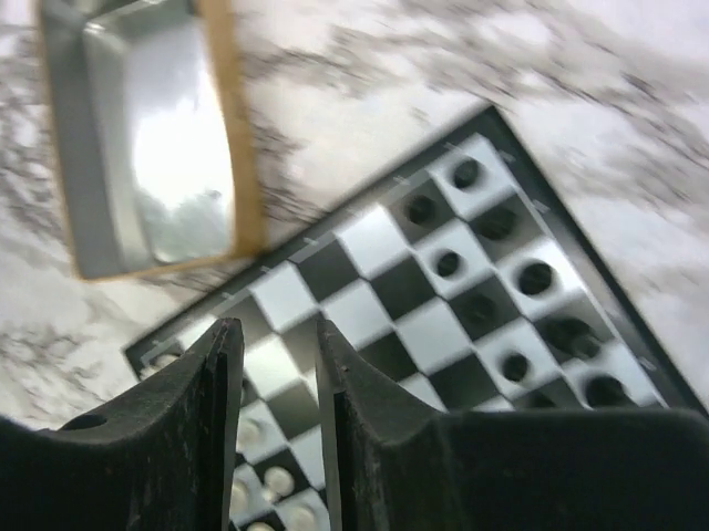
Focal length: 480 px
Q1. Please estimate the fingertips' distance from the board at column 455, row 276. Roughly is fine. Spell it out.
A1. Fifteen centimetres.

